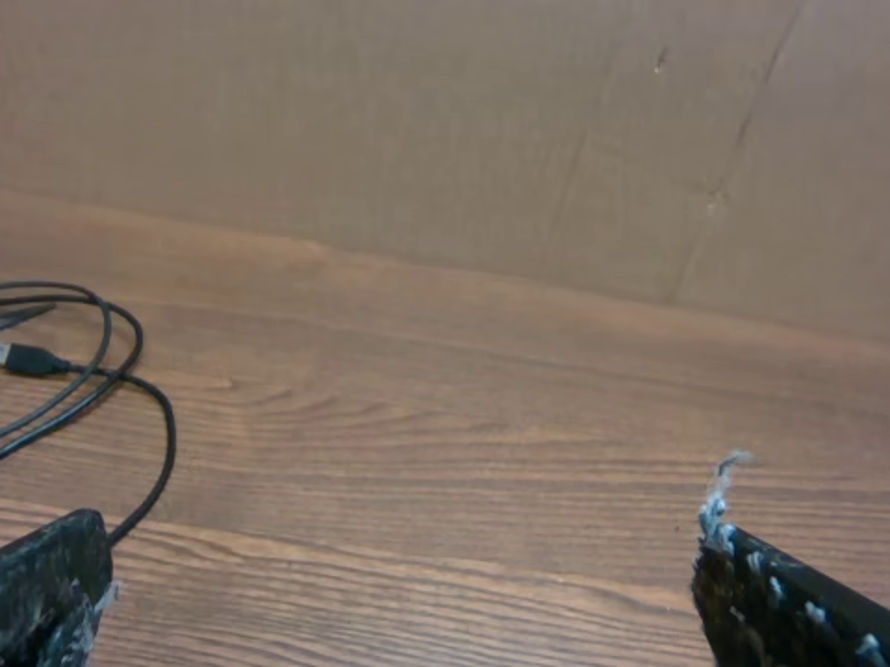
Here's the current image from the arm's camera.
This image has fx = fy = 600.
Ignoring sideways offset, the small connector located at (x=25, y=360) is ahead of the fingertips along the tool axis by 24.7 cm.
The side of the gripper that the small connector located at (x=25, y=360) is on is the left.
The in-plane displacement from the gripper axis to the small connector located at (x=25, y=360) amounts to 23.4 cm to the left and 10.1 cm down.
